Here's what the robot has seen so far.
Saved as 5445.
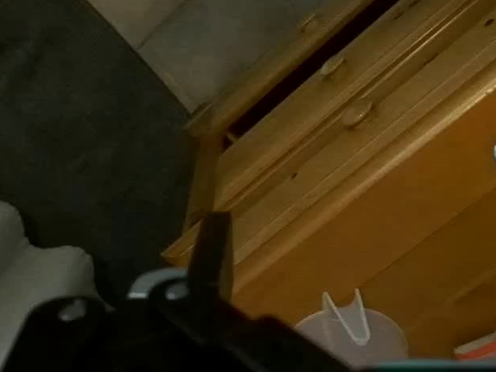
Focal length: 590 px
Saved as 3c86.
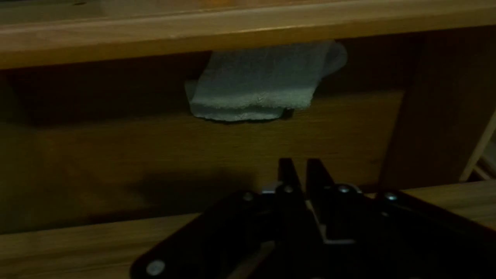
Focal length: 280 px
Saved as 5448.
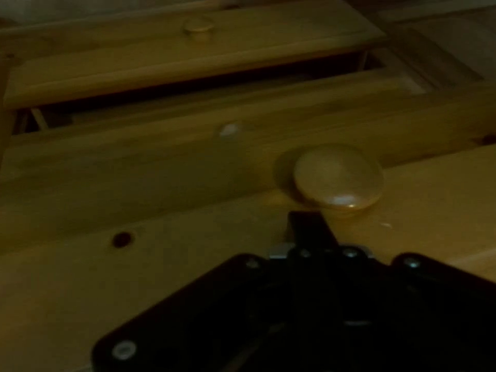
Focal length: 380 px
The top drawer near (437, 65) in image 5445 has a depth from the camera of 2.1 feet.
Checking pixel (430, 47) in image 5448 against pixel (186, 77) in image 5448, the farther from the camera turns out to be pixel (430, 47) in image 5448.
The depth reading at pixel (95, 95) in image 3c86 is 1.1 feet.
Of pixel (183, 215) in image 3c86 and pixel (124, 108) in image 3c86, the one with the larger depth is pixel (124, 108) in image 3c86.
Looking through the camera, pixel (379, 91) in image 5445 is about 2.4 feet away.
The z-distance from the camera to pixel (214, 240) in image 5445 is 0.5 feet.
